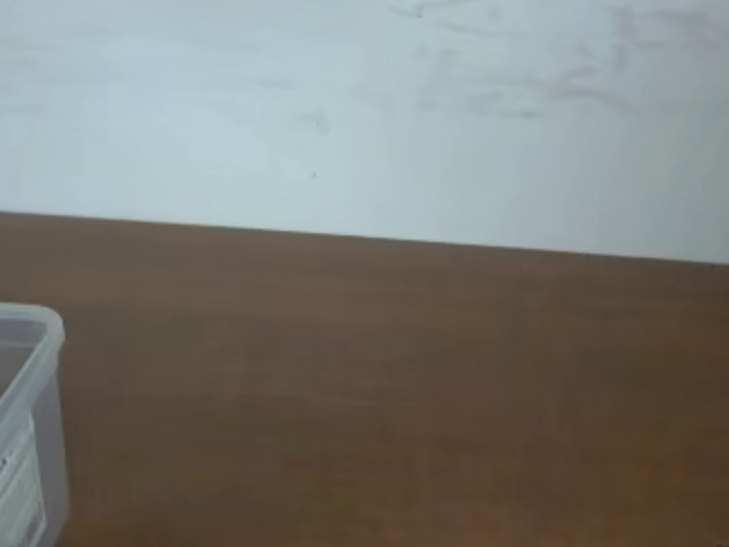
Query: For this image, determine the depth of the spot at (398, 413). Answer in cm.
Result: 41.1 cm or so.
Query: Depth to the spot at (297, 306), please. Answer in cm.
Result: Roughly 52.1 cm.
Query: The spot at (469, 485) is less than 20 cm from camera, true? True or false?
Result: False
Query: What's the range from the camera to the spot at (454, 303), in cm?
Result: It's roughly 53.6 cm from the lens.
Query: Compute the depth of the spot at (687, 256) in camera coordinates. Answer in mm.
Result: The spot at (687, 256) sits about 631 mm away.
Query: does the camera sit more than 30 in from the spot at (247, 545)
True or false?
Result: False
